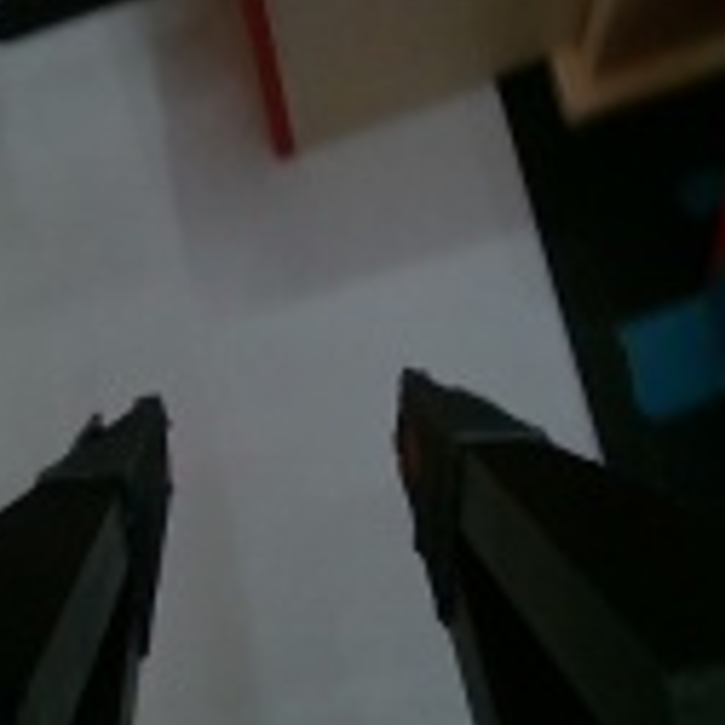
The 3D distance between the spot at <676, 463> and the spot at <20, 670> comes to 0.240 m.
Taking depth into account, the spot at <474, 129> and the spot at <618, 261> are 0.057 m apart.
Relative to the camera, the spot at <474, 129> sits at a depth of 0.314 m.
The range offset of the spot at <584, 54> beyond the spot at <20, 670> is 0.233 m.
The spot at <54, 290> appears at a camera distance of 0.303 m.
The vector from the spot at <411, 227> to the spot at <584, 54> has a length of 0.071 m.
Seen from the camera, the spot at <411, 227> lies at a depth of 0.305 m.
